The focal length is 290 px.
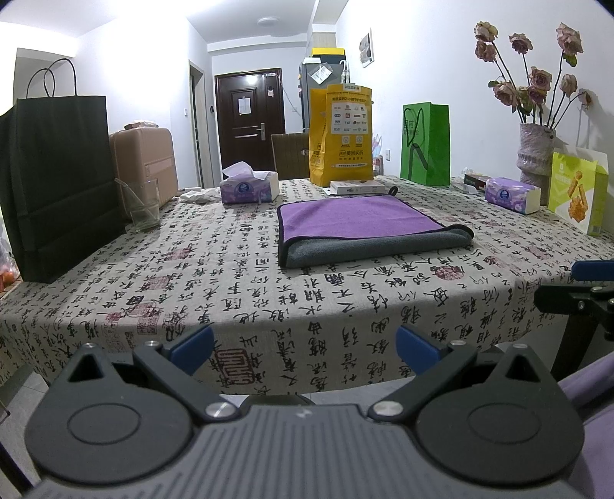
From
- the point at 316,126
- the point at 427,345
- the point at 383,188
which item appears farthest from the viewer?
the point at 316,126

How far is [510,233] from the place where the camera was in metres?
0.435

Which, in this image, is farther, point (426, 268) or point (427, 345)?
point (426, 268)

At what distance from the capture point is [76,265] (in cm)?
41.5

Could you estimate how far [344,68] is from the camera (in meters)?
2.860

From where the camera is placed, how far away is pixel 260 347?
0.276 meters

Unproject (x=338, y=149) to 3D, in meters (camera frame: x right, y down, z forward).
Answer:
(0.095, -0.303, 0.784)

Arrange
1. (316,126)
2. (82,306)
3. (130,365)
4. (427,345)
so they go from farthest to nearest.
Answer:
(316,126) → (82,306) → (427,345) → (130,365)

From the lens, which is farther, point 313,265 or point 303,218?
point 303,218

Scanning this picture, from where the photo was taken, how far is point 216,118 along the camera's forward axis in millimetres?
4425

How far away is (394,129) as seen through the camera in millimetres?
1976

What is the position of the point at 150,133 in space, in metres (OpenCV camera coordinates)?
(-0.406, -0.320, 0.625)

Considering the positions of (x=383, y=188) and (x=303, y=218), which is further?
(x=383, y=188)

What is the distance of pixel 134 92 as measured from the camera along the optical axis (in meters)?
2.300

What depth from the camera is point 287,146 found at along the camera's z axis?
4.761ft

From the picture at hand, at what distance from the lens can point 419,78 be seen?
1.418m

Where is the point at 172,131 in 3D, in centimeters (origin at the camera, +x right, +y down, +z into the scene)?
(-142.1, -133.0, 265.4)

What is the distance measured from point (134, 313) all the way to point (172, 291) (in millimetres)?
57

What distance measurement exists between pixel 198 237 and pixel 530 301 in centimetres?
54.0

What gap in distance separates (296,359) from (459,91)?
142.4cm

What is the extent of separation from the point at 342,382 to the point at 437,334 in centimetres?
12.0

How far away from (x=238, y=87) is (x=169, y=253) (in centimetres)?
487.8

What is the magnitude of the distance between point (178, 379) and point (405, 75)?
210.0cm
